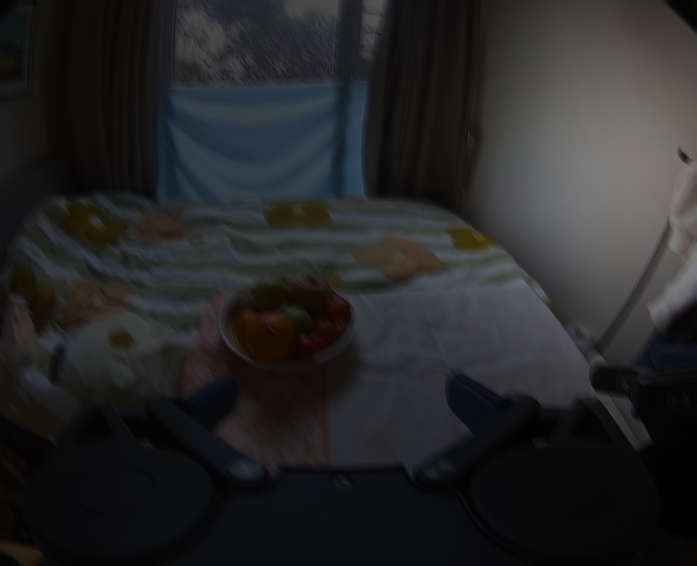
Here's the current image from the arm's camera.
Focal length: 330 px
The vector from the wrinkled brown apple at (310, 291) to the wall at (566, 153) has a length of 1.091 m.
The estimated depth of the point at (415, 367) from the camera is 0.446 m.
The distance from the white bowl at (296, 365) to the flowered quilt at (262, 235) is 0.844 m.
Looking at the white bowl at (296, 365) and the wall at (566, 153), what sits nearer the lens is the white bowl.
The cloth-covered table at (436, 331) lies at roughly 0.511 m from the camera.
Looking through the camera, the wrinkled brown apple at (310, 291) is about 0.472 m away.
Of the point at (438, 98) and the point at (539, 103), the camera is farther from the point at (438, 98).
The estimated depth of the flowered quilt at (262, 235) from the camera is 1.138 m.
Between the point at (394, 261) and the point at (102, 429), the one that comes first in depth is the point at (102, 429).
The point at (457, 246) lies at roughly 1.177 m from the camera.
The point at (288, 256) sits 1.049 m from the camera.
